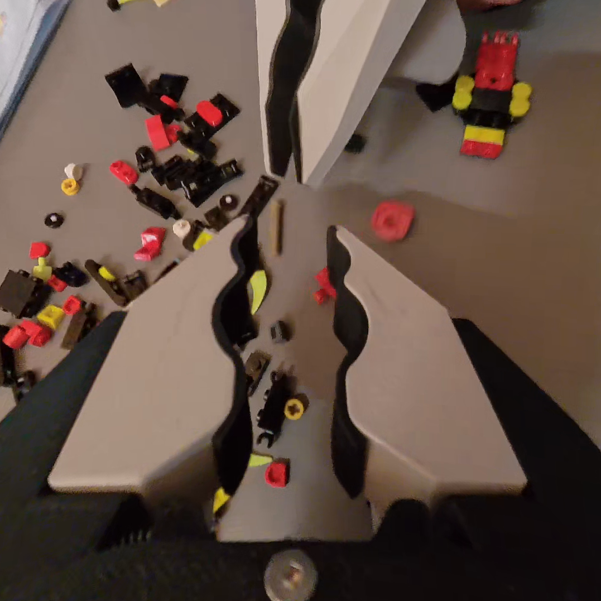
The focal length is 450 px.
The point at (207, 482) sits 2.8 in from the camera.
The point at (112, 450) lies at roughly 2.7 in from the camera.
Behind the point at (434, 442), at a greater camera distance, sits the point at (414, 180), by 5.1 in.
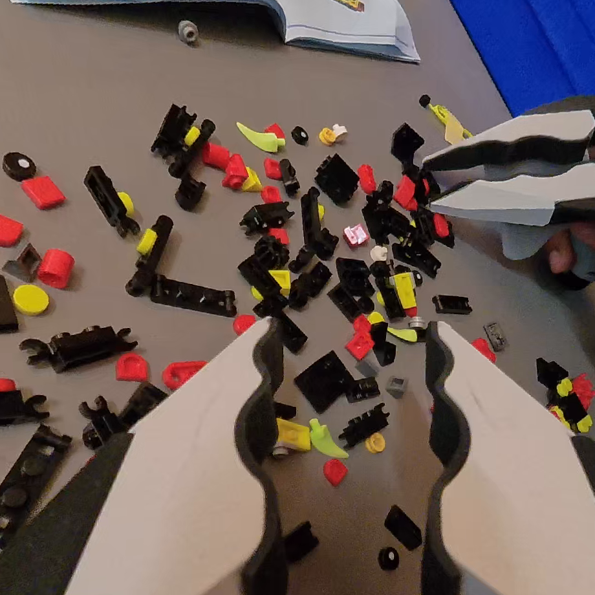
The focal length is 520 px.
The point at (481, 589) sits 2.4 in from the camera.
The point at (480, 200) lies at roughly 11.0 in from the camera.
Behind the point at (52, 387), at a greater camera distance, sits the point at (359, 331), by 2.7 in.
